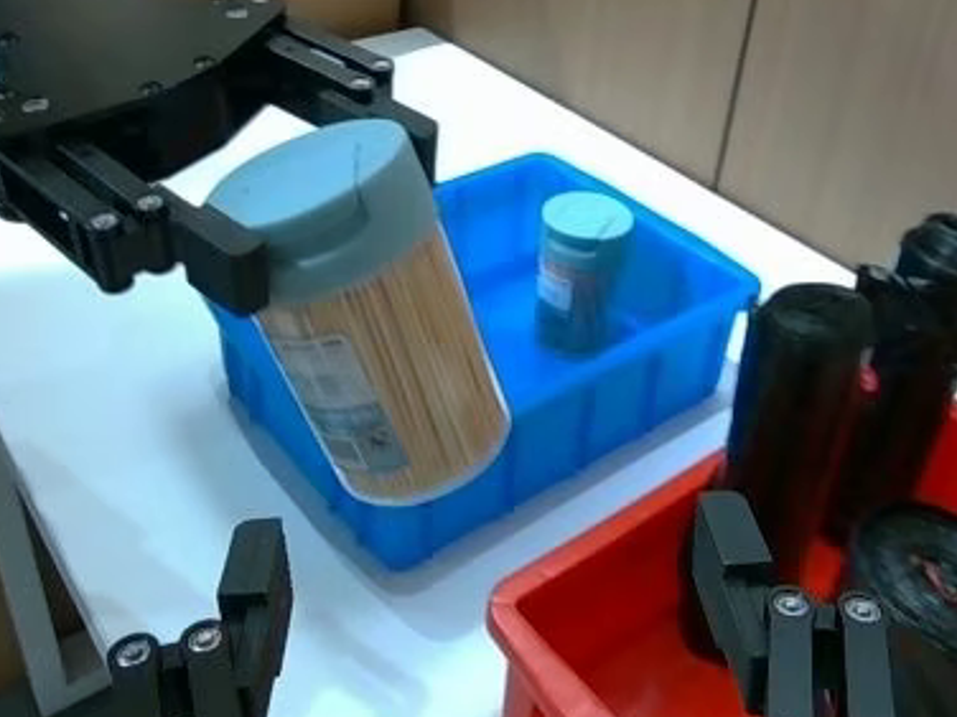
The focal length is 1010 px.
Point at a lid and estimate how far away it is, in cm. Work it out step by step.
Position in the image: (339, 197)
Opposite edges: (264, 241), (418, 163)
Size in the image = √((418 − 264)² + (241 − 163)²) = 173 px
True size ≈ 3.7 cm
Depth = focal length × true size ÷ size in the image = 1010 × 3.7 ÷ 173 = 21.6 cm
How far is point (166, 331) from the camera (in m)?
0.559
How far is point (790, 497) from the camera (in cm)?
35.1
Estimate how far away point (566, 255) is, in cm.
52.5
